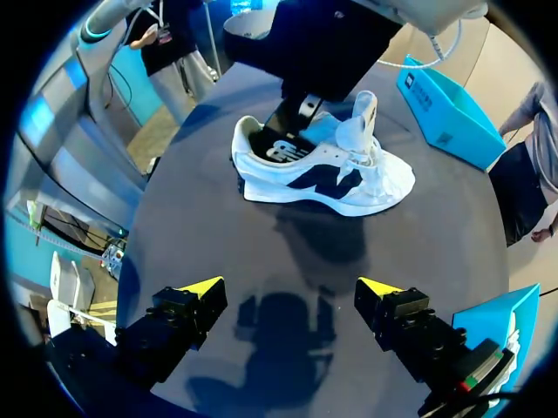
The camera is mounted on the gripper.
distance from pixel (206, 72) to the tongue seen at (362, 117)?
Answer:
1.43 meters
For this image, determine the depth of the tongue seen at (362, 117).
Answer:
0.15 meters
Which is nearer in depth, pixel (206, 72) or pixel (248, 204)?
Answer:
pixel (248, 204)
